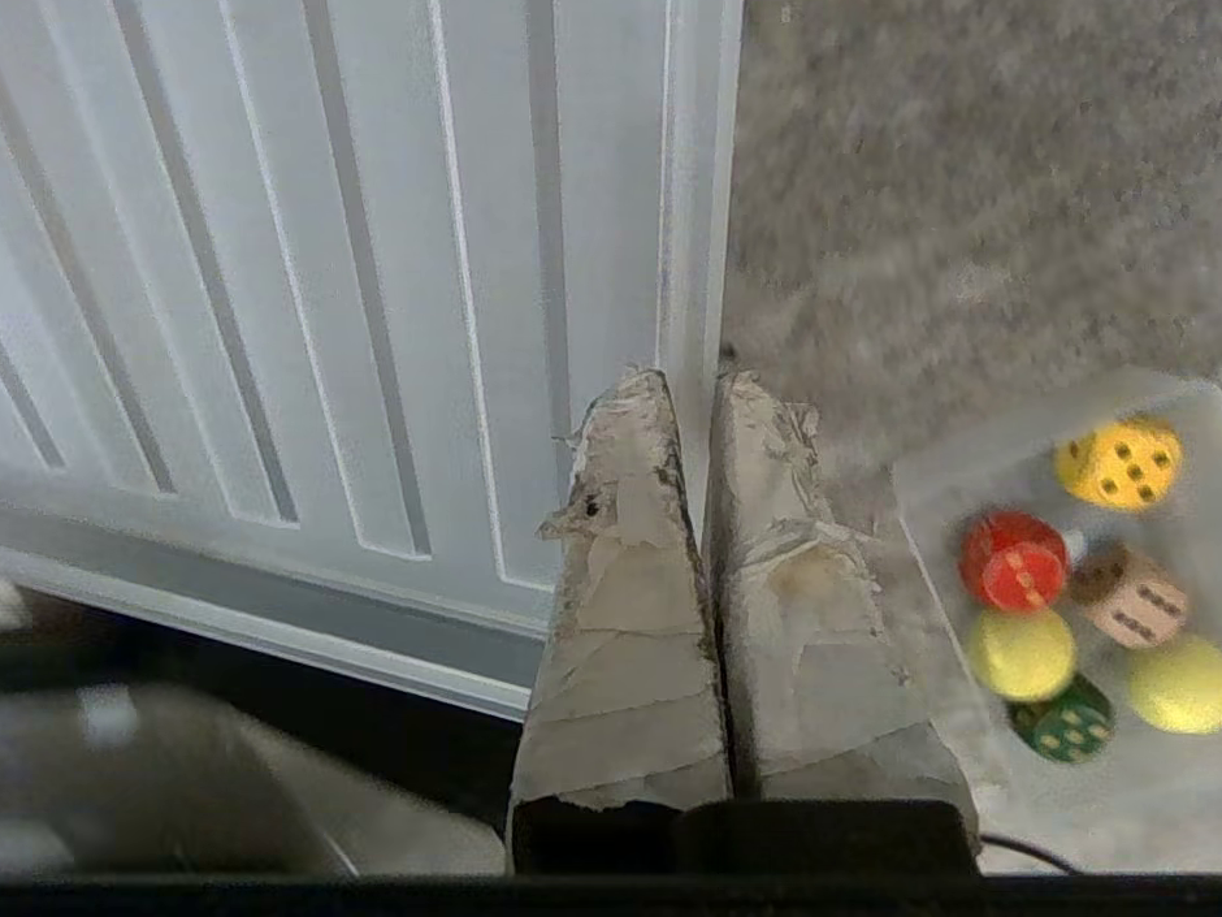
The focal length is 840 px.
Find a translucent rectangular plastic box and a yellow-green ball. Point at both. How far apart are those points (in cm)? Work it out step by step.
Translucent rectangular plastic box: pixel (1201, 550), depth ≈ 52.7 cm
Yellow-green ball: pixel (1183, 674), depth ≈ 52.6 cm
Difference across the image ≈ 7.9 cm
Depth difference = 52.7 - 52.6 = 0.1 cm
Straight-line distance = sqrt(difference across the image^2 + depth difference^2) = sqrt(7.9^2 + 0.1^2) = 7.9 cm
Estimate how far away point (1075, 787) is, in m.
0.56
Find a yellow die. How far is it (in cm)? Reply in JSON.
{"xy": [1119, 463], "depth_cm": 48.2}
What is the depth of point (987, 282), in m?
0.50
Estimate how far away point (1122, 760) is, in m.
0.56
